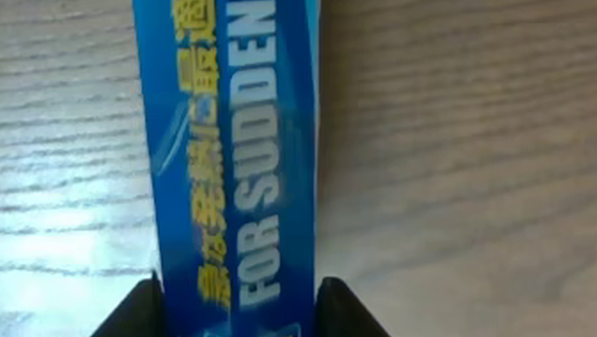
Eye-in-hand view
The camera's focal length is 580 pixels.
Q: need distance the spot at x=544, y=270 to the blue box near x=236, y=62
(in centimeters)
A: 16.3
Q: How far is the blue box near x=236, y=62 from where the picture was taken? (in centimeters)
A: 7.3
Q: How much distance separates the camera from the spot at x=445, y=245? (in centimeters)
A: 19.7
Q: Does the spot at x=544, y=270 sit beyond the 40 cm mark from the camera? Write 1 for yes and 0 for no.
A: 0
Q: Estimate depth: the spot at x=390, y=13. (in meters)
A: 0.167
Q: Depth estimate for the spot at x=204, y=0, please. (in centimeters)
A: 6.9
